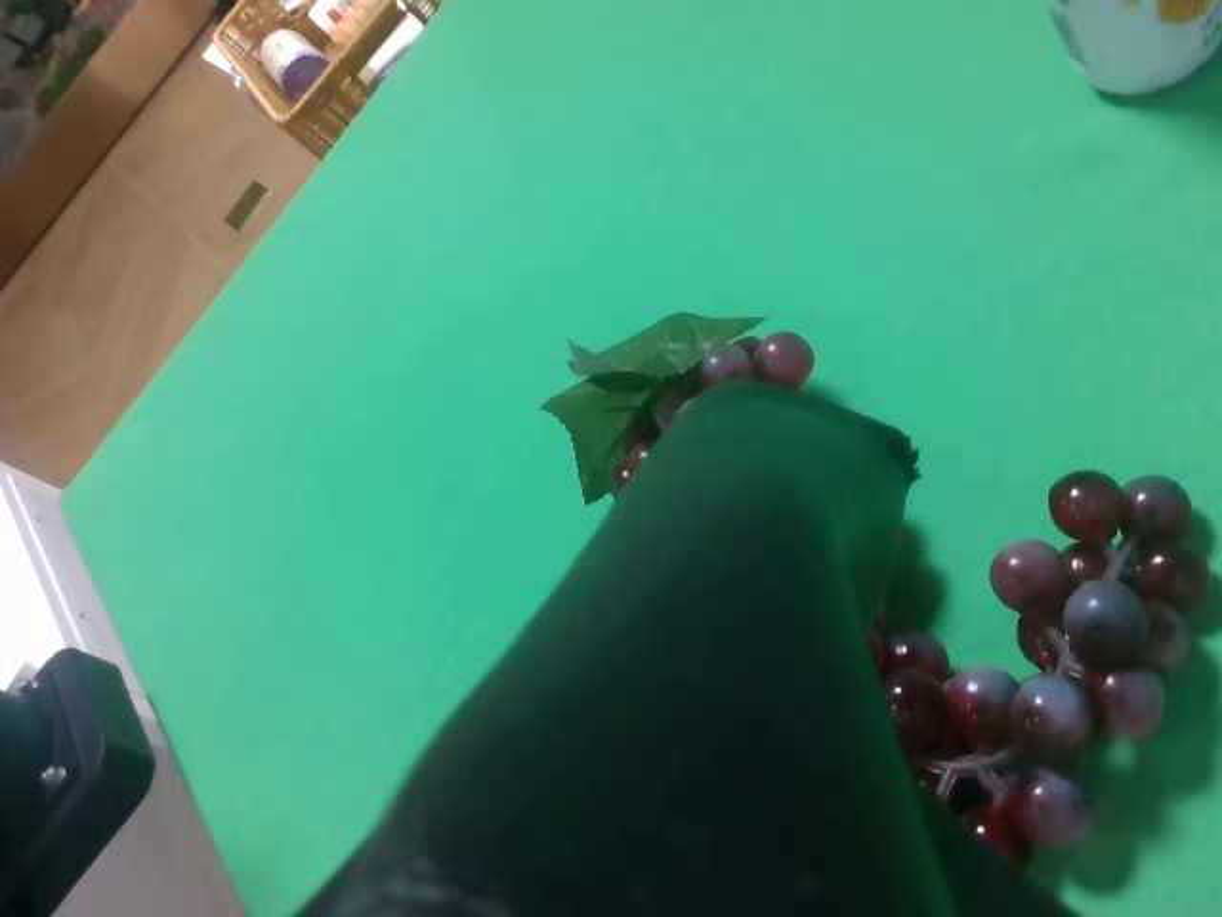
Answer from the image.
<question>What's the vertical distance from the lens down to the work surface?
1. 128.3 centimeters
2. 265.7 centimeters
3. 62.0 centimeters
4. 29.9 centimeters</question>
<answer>4</answer>
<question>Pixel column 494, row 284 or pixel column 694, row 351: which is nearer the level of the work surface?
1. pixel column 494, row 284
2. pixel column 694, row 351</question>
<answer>1</answer>
